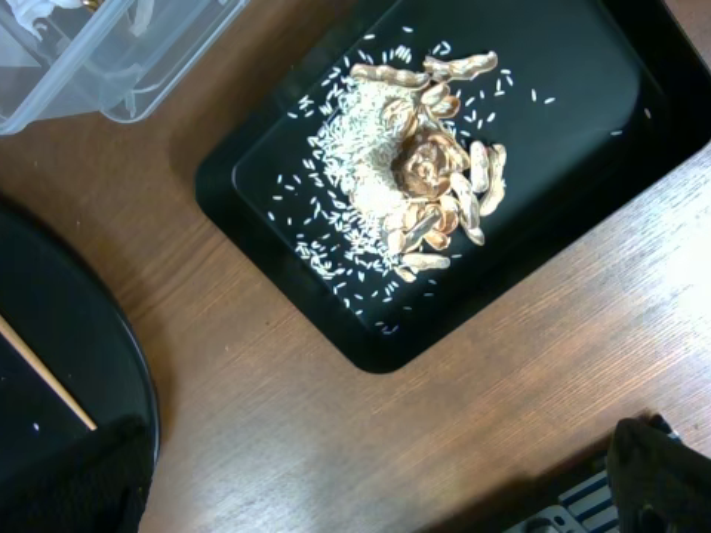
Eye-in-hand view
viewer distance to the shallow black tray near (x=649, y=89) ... 28.2 cm
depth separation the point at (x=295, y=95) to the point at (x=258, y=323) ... 6.5 cm
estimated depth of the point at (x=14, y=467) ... 46.5 cm
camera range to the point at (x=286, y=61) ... 31.1 cm
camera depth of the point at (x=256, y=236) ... 34.0 cm
